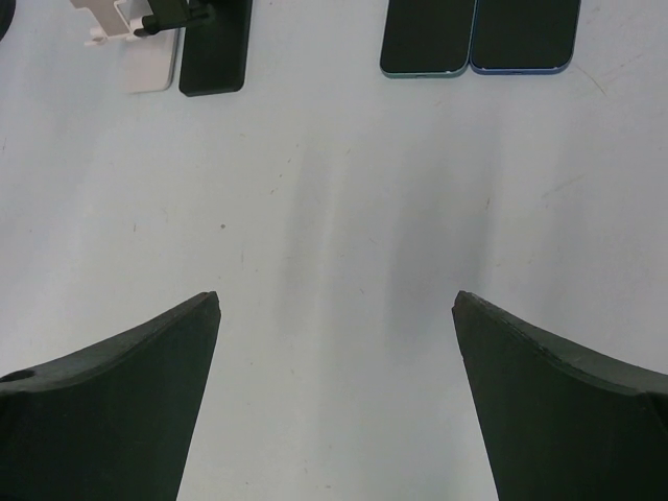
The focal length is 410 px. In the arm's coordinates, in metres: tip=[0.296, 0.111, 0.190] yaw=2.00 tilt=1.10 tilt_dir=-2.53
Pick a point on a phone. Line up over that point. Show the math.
Phone: at (428, 31)
Going straight down, the gripper lands at: (414, 313)
Gap right in the image ≈ 0.023 m
Gap up in the image ≈ 0.219 m
Image right, in the arm's axes = (cos(yaw), sin(yaw)) = (cos(2.00), sin(2.00)) = (-0.416, 0.909)
Image up, in the arm's axes = (-sin(yaw), cos(yaw)) = (-0.909, -0.416)
Move = gap right × image right + gap up × image up = 0.023 × (-0.416, 0.909) + 0.219 × (-0.909, -0.416) = (-0.209, -0.070) m
New position = tip + move = (0.296, 0.111) + (-0.209, -0.070) = (0.087, 0.041) m
Length of the move = √((-0.209)² + (-0.070)²) = 0.220 m
Lined up before moving (within 0.02 m)? 0.220 ≥ 0.02, so no
